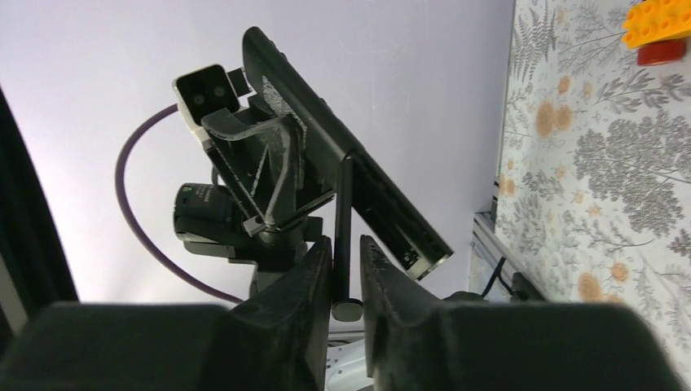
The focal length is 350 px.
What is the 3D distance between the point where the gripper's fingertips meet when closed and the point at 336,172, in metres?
0.037

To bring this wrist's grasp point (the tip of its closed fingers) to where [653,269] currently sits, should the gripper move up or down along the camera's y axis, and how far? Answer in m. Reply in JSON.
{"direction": "down", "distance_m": 0.043}

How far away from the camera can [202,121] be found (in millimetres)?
258

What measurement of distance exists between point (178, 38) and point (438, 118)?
0.499m

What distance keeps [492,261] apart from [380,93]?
383 mm

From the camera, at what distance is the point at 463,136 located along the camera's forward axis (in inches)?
27.34

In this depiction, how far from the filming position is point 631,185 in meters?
0.323

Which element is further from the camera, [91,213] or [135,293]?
[135,293]

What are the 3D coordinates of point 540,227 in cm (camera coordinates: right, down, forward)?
(26.6, 3.9, 48.7)

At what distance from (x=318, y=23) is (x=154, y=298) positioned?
712mm

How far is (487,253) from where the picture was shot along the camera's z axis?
2.267ft

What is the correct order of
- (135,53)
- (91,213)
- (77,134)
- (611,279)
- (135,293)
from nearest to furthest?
1. (611,279)
2. (135,53)
3. (77,134)
4. (91,213)
5. (135,293)

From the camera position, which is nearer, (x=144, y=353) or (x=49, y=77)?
(x=144, y=353)

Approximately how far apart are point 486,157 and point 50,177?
89.5 centimetres

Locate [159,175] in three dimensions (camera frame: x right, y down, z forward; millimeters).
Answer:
(-389, -49, 720)

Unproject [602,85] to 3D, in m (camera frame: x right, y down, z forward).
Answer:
(0.256, -0.115, 0.352)

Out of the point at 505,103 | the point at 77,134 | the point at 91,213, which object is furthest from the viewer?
the point at 91,213

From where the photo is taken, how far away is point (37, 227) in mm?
770

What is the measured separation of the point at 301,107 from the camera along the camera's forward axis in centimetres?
16.8

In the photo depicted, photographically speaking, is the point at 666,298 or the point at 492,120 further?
the point at 492,120

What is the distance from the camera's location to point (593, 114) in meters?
0.369

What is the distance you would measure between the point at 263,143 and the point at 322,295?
0.136 metres

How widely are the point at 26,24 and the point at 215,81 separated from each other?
60.3 cm

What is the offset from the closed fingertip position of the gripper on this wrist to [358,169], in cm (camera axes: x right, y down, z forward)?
(0.5, -3.1, 0.8)

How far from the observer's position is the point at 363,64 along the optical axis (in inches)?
25.41

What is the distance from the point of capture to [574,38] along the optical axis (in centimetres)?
39.2

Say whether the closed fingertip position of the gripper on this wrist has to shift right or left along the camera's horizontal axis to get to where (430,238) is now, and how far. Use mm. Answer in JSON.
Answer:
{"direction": "right", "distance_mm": 34}
